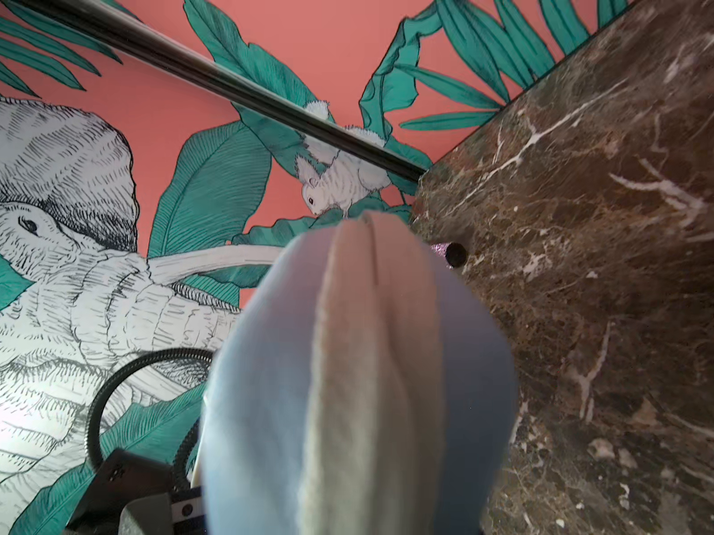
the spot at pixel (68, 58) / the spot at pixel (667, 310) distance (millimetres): 940
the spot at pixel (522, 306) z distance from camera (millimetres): 312
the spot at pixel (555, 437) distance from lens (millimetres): 240
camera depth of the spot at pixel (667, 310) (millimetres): 200
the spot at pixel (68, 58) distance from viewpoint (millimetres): 571
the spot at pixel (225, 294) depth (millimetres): 637
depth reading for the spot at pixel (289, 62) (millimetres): 567
